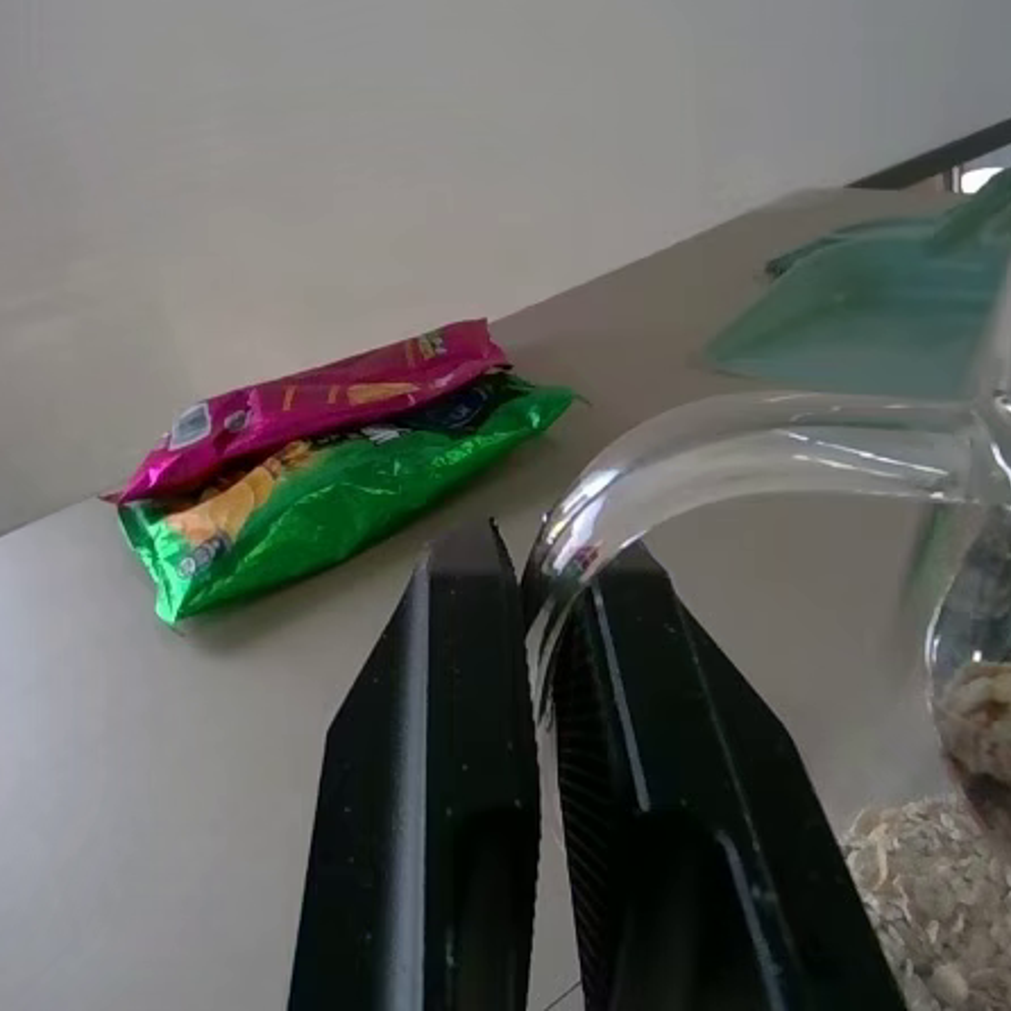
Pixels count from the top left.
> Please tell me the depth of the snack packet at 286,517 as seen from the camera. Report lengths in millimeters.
368 mm
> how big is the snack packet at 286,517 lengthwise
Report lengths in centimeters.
19.7 cm
